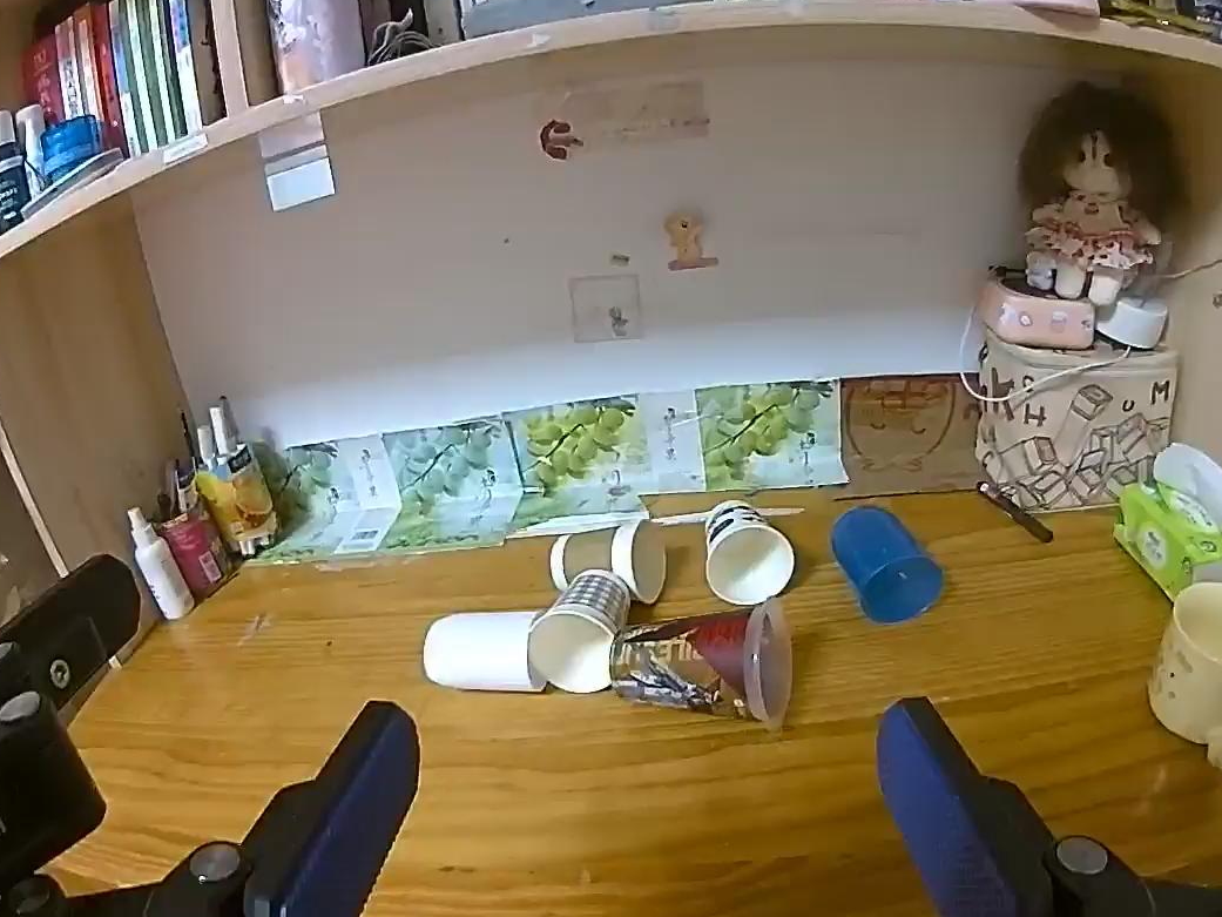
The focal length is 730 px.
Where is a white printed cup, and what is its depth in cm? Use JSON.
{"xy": [747, 553], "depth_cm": 59.6}
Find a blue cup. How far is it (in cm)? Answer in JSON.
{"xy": [897, 579], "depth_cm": 53.8}
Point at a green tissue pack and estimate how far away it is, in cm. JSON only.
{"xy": [1170, 537], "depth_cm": 49.4}
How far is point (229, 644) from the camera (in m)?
0.639
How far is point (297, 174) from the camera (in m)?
0.641
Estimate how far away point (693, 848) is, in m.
0.406
